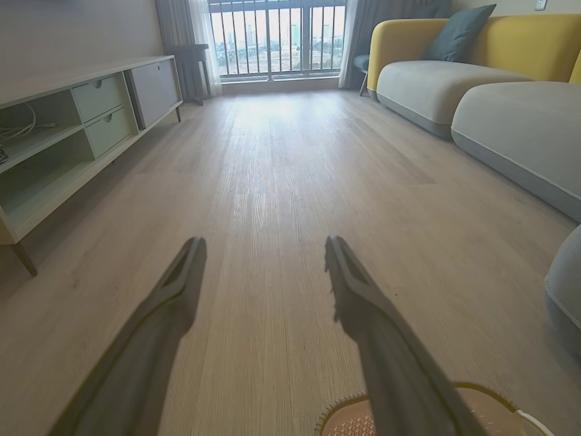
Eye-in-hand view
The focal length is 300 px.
Prompt: What's the distance from my viewpoint to pixel (x=137, y=105)?
Response: 1.61 m

Prompt: Is pixel (x=473, y=97) set back farther from the camera than pixel (x=523, y=408)? Yes or no?
Response: Yes

Prompt: Is the camera more than 2 m away from pixel (x=234, y=67)? Yes or no?
Response: Yes

Prompt: What's the depth of pixel (x=273, y=388) in this frame?
Response: 0.62 m

Prompt: Next, the distance between pixel (x=523, y=408) and pixel (x=273, y=388).
Response: 0.48 m

Prompt: Tell me: pixel (x=111, y=188) or pixel (x=305, y=143), which is nearer the camera?
Response: Pixel (x=111, y=188)

Prompt: How far is pixel (x=234, y=67) away from pixel (x=305, y=143)?
Response: 2.28 m

